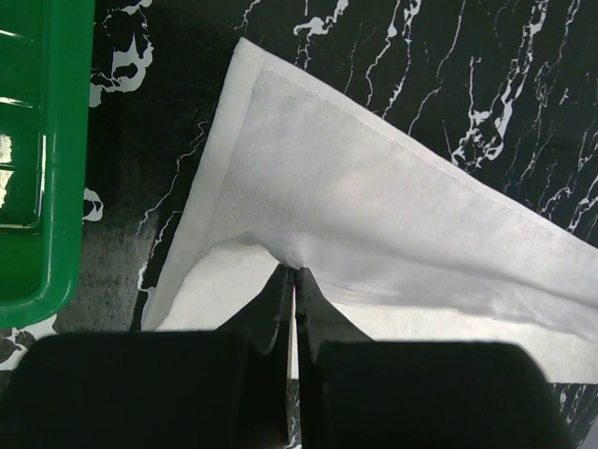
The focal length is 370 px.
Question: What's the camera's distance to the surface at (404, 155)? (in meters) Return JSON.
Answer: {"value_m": 0.27}

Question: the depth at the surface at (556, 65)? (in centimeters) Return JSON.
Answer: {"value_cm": 32}

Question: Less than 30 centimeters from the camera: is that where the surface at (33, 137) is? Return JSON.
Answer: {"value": true}

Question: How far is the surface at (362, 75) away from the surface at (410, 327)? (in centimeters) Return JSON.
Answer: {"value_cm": 23}

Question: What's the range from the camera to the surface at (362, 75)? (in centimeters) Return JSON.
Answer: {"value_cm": 24}

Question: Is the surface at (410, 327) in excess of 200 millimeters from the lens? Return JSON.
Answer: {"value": true}

